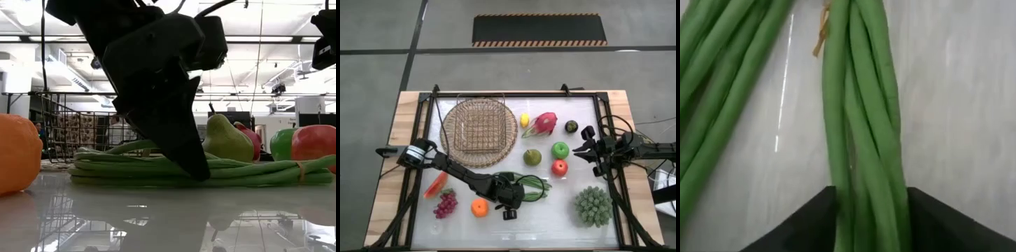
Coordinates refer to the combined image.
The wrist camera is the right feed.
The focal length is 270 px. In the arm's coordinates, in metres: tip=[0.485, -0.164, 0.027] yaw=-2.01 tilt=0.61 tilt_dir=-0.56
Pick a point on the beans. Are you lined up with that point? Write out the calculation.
Beans: at (870, 216)
Where the gripper would land if lowered vertically: (872, 197)
Error right in the picture ~ -0.002 m
Error up in the picture ~ -0.008 m
Picture right, in the arm's axes = (cos(yaw), sin(yaw)) = (cos(-2.01), sin(-2.01)) = (-0.425, -0.905)
Picture up, in the arm's axes = (-sin(yaw), cos(yaw)) = (0.905, -0.425)
Move = error right * picture right + error up * picture up = -0.002 * (-0.425, -0.905) + (-0.008) * (0.905, -0.425) = (-0.006, 0.005) m
New position = tip + move = (0.485, -0.164) + (-0.006, 0.005) = (0.479, -0.159) m
Distance to move = sqrt((-0.006)**2 + 0.005**2) = 0.008 m
Lined up (within 0.02 m)? 0.008 < 0.02, so yes
